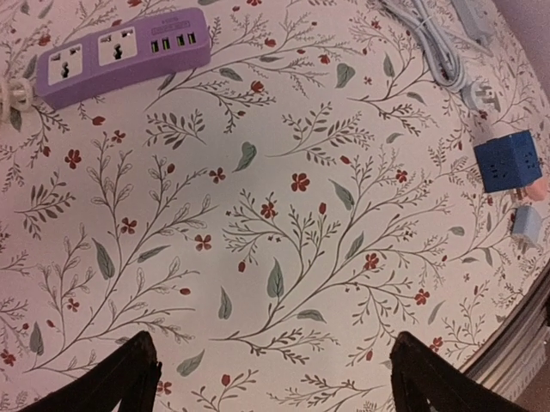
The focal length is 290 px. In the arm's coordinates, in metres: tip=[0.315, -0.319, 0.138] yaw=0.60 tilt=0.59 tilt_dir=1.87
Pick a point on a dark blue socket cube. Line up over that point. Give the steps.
Dark blue socket cube: pixel (509, 163)
Going straight down, the gripper lands at: (239, 289)
Gap right in the picture: about 0.278 m
Gap up in the picture: about 0.115 m
Picture right, in the arm's axes = (cos(yaw), sin(yaw)) = (cos(0.60), sin(0.60)) = (0.825, 0.565)
Picture up, in the arm's axes = (-sin(yaw), cos(yaw)) = (-0.565, 0.825)
Move = gap right * picture right + gap up * picture up = 0.278 * (0.825, 0.565) + 0.115 * (-0.565, 0.825) = (0.164, 0.252) m
Goal = tip + move = (0.315, -0.319) + (0.164, 0.252) = (0.479, -0.067) m
Length of the move = sqrt(0.164^2 + 0.252^2) = 0.301 m
Lined up already (within 0.02 m)? 0.301 >= 0.02, so no
